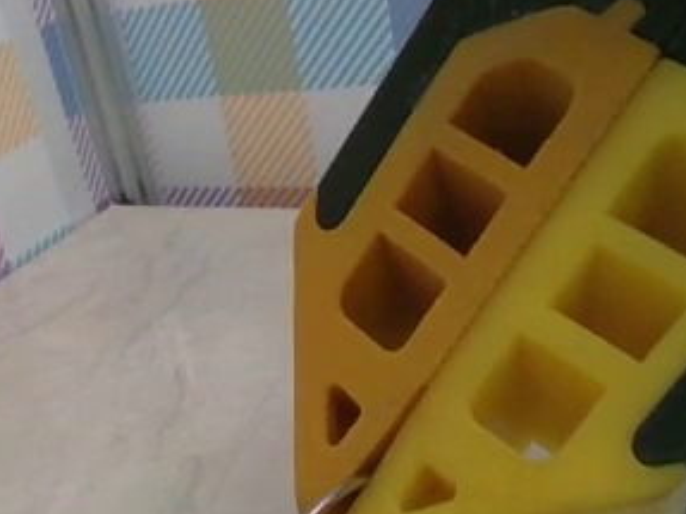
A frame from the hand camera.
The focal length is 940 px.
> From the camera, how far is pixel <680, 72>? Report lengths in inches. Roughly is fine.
4 in
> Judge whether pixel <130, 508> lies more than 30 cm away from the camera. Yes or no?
yes
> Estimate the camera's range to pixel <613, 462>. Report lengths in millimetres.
93 mm
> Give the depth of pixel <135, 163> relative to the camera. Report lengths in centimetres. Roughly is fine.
91 cm
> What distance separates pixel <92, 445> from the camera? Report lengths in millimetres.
498 mm
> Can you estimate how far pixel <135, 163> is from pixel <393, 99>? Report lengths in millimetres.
832 mm
